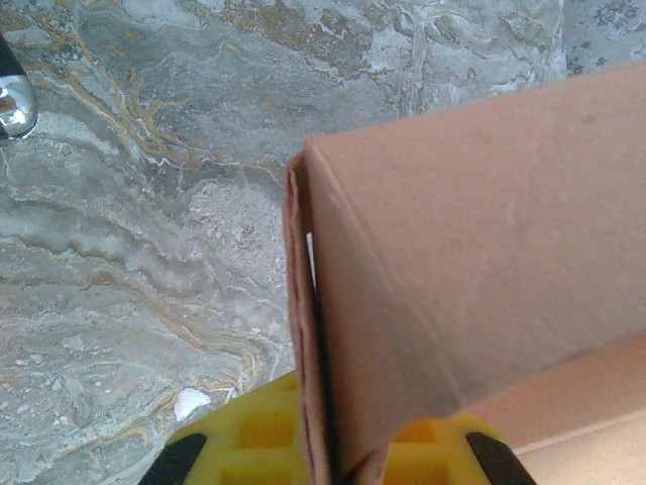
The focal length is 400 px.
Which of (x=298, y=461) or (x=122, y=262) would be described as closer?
(x=298, y=461)

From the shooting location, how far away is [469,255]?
0.200 ft

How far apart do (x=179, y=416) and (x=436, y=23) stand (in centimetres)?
36.8

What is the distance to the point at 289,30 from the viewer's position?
10.07 inches

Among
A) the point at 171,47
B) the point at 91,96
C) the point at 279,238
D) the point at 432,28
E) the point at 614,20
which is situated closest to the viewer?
the point at 91,96

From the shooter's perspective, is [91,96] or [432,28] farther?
[432,28]

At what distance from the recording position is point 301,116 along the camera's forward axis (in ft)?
0.880

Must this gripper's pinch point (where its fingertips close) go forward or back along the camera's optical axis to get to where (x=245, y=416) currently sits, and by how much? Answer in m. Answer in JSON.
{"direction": "back", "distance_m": 0.024}

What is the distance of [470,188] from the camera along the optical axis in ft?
0.233

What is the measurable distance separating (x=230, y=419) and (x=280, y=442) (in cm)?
1.1

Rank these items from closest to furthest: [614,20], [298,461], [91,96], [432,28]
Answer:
[298,461], [91,96], [432,28], [614,20]

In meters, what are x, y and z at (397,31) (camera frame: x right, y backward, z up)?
(0.056, -0.317, 0.170)

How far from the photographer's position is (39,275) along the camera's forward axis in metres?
0.185

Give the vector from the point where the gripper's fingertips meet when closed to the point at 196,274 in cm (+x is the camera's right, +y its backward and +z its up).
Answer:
(-7.9, -14.0, 1.7)

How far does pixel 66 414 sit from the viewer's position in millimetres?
197

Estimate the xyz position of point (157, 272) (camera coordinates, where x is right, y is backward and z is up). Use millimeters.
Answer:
(-94, -219, -16)

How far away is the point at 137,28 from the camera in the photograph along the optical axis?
0.657 feet

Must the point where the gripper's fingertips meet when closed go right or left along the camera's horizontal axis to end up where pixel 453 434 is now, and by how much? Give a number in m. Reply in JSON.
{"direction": "right", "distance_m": 0.018}

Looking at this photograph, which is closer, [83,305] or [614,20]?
[83,305]

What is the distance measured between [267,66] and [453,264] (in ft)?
0.749

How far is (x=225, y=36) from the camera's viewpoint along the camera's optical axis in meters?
0.229

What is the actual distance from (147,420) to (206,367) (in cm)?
4.2

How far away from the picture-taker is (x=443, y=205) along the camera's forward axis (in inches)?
2.70

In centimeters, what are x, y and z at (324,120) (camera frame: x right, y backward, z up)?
(-0.2, -28.1, 8.7)

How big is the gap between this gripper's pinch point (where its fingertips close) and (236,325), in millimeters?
172

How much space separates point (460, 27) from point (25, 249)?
38.5 centimetres

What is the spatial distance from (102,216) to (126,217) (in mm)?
11
